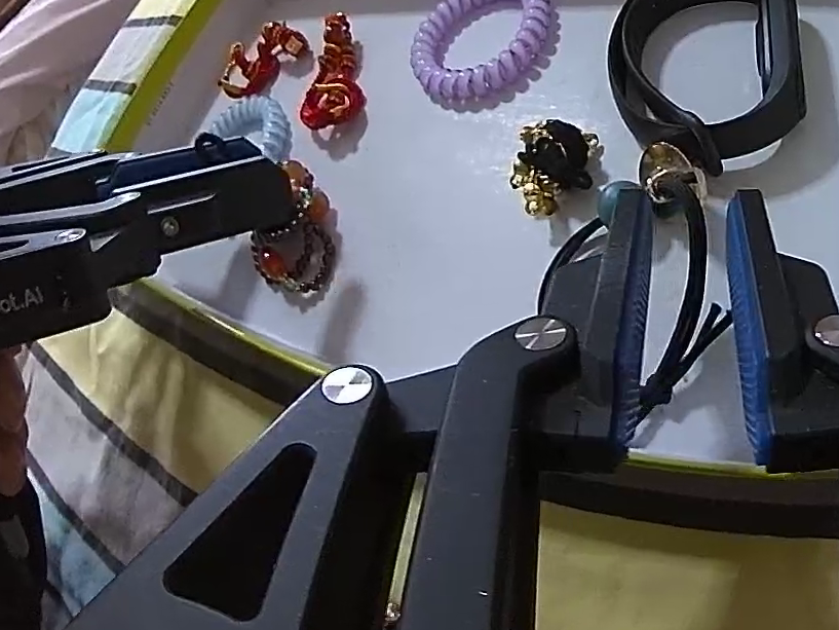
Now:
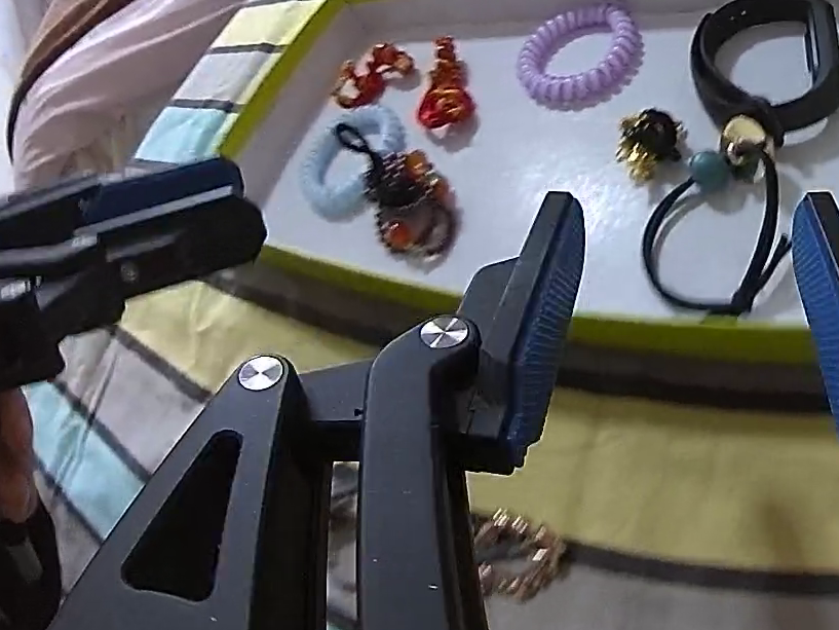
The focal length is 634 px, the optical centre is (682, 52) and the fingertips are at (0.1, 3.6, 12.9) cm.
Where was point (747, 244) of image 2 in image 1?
[667, 312]
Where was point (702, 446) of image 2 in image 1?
[607, 559]
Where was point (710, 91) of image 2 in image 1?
[631, 100]
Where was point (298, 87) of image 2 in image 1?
[190, 71]
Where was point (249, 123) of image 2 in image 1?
[139, 114]
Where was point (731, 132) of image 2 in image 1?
[654, 159]
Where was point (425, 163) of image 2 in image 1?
[302, 176]
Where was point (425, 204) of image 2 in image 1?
[299, 227]
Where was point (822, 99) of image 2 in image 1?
[773, 117]
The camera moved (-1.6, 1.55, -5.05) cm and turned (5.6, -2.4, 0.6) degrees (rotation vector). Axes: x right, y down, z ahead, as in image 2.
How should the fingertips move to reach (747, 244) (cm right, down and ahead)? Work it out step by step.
In image 1: (667, 312)
Lens distortion: small
With the camera's turn undone = (667, 312) rotated by (-5.6, 2.4, -0.6) degrees = (697, 388)
Parallax in y = 388 − 244 = 144 px
Pixels from centre = 388 − 52 = 336 px
Depth = (focal length × move down − pixels from centre × move ahead) / parallax = (634 × 1.55 − 336 × (-5.05)) / 144 = (982.7 − (-1696.8)) / 144 = 2679.5 / 144 = 18.6 cm
Right of the camera ≈ 2.0 cm
Down from the camera ≈ 5.8 cm
Offset = (right, down, depth) − fingertips = (2.0, 5.8, 18.6) − (0.1, 3.6, 12.9) = (1.9, 2.2, 5.7) cm
Would closing now pinch that exact spot? no
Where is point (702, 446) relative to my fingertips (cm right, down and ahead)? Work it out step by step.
In image 1: (607, 559)
Lens distortion: too large to triangulate
Depth by eye ≈ 14.4 cm
Right of the camera ≈ 0.5 cm
Down from the camera ≈ 10.4 cm
Offset = (right, down, depth) − fingertips = (0.5, 10.4, 14.4) − (0.1, 3.6, 12.9) = (0.4, 6.8, 1.5) cm
Would closing now pinch that exact spot? no
